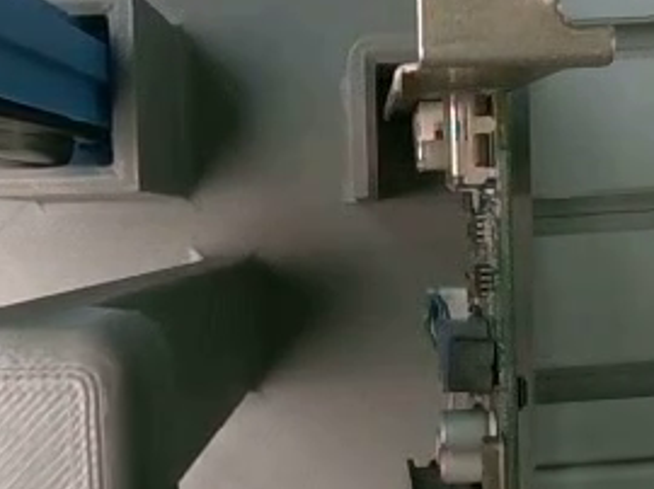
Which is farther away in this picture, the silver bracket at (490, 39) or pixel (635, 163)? pixel (635, 163)
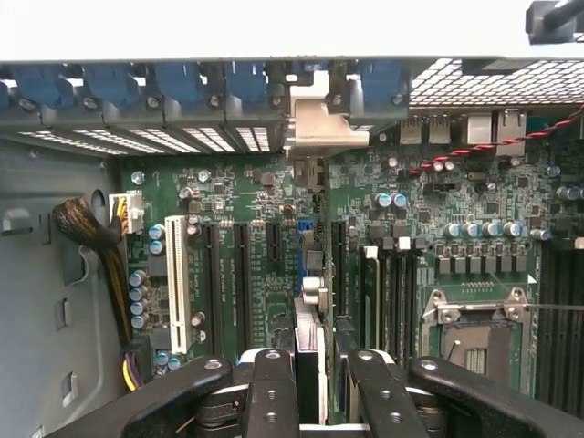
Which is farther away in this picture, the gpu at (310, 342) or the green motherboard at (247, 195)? the green motherboard
